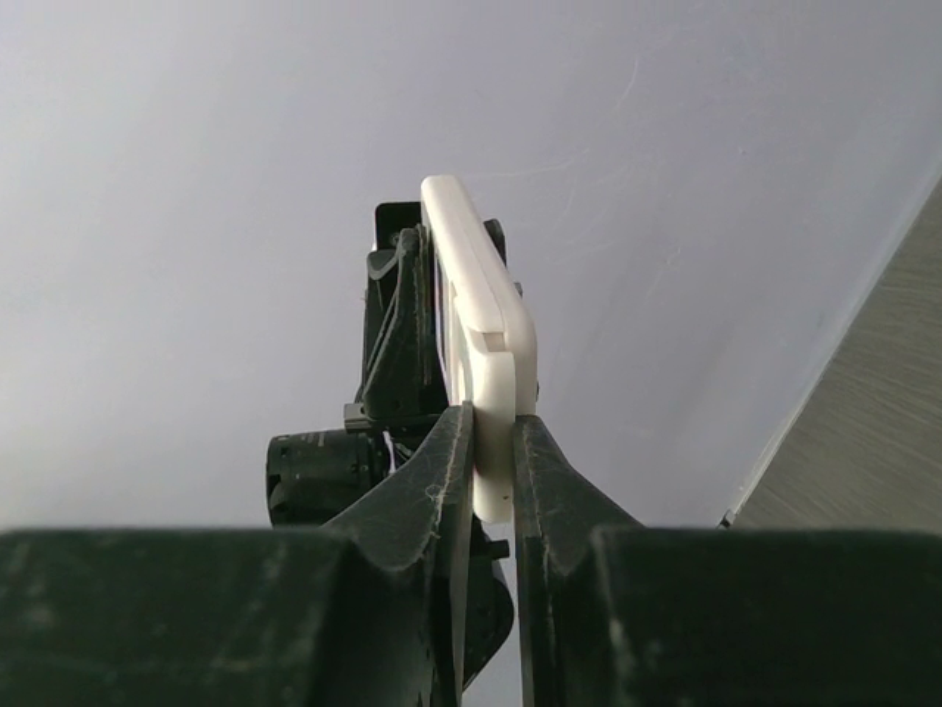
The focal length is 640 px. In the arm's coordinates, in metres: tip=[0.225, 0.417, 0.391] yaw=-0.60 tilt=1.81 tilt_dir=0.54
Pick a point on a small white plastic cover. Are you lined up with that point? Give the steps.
Small white plastic cover: pixel (487, 338)
Going straight down, the gripper lands: right of the image
Gap right in the image ≈ 0.018 m (measured in the arm's xy plane; from this camera angle, the point appears left of the landing spot)
Gap up in the image ≈ 0.000 m
Image right, in the arm's axes = (cos(yaw), sin(yaw)) = (cos(-0.60), sin(-0.60)) = (0.825, -0.565)
Image up, in the arm's axes = (-sin(yaw), cos(yaw)) = (0.565, 0.825)
Move = gap right × image right + gap up × image up = 0.018 × (0.825, -0.565) + 0.000 × (0.565, 0.825) = (0.015, -0.010) m
Goal = tip + move = (0.225, 0.417) + (0.015, -0.010) = (0.240, 0.407) m
Length of the move = √(0.015² + (-0.010)²) = 0.018 m
Lined up (within 0.02 m)? 0.018 < 0.02, so yes
